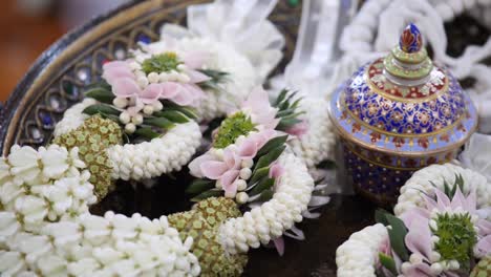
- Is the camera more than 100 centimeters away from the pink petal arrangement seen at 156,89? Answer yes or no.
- No.
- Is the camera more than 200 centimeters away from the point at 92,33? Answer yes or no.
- No.
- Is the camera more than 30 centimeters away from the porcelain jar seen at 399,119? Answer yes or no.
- Yes.
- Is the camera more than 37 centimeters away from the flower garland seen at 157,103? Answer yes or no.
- Yes.
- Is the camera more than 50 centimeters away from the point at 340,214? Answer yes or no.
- Yes.
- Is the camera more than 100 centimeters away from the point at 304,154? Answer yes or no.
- No.
